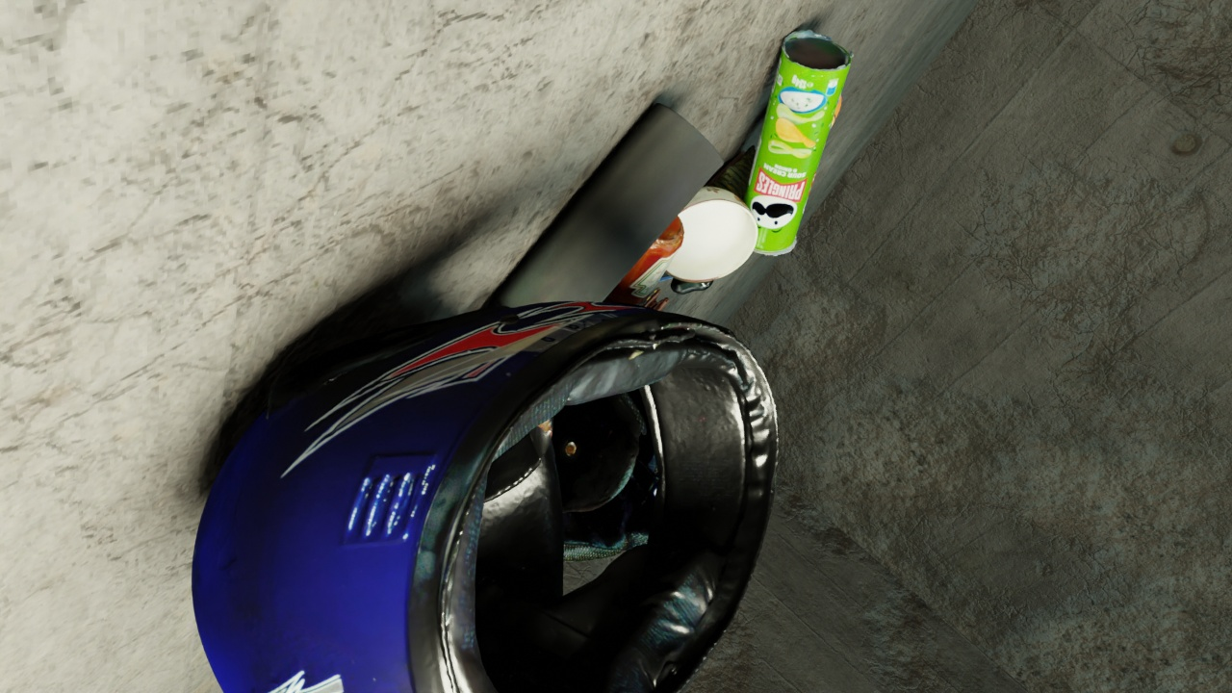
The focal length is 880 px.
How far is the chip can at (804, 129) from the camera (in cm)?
92.8
